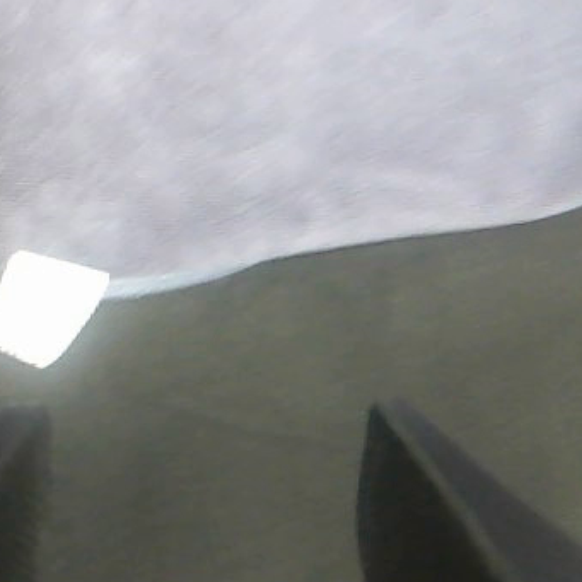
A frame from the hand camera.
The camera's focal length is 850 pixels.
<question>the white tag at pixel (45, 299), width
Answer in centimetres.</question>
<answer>Roughly 2.5 cm.</answer>
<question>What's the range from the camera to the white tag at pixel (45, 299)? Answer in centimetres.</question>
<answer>Roughly 22.6 cm.</answer>
